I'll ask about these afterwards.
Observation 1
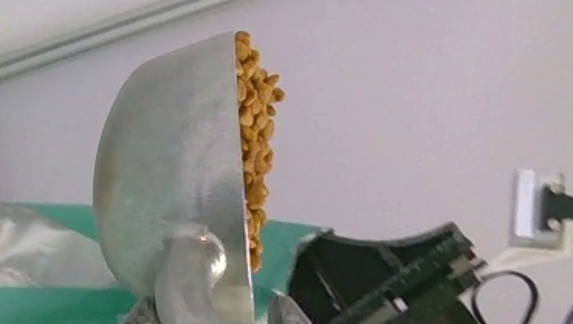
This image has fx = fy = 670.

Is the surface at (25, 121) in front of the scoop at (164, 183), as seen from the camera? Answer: no
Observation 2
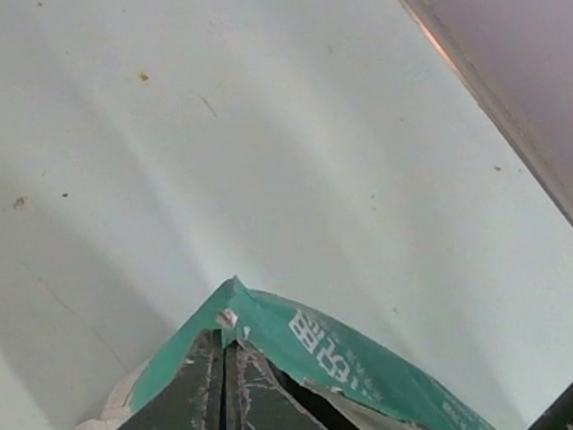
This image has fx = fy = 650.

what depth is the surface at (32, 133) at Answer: 50.0cm
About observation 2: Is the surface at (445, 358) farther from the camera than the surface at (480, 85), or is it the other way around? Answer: the surface at (480, 85)
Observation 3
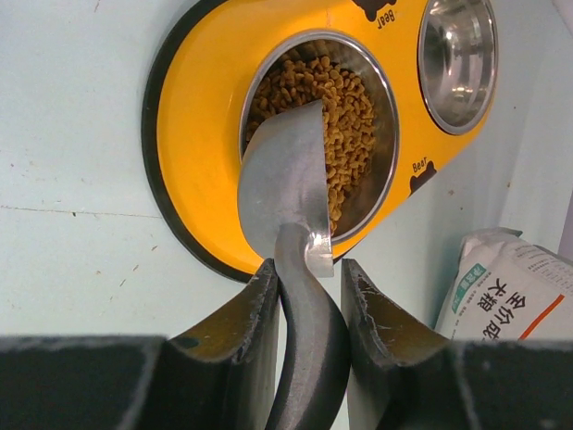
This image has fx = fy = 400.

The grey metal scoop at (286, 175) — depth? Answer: 16.1cm
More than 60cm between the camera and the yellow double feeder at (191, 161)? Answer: no
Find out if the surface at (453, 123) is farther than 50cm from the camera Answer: no
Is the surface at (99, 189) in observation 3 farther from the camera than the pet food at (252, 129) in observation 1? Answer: yes
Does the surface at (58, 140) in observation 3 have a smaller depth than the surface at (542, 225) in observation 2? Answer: yes
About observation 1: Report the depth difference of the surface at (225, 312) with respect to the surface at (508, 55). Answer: -85.5cm
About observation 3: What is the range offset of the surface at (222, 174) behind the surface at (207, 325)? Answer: 14.4cm
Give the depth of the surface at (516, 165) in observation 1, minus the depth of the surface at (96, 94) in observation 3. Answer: 73.3cm
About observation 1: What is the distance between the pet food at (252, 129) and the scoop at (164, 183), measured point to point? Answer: 2.9cm
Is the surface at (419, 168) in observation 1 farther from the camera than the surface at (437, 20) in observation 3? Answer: yes
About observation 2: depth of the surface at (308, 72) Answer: 61.2cm
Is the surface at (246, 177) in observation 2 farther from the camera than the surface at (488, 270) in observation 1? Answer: yes
